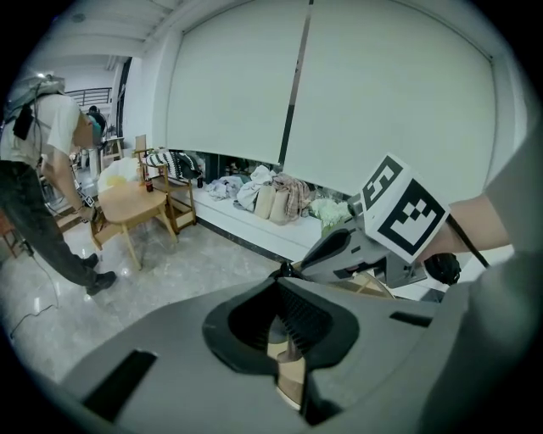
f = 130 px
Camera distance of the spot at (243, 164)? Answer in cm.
166.5 cm
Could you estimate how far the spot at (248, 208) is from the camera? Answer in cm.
92.3 cm
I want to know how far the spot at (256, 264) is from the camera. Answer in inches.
40.4 in
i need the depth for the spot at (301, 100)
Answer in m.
0.690 m
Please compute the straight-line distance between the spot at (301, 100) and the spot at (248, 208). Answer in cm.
86.4 cm
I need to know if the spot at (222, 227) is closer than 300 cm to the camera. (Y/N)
Y
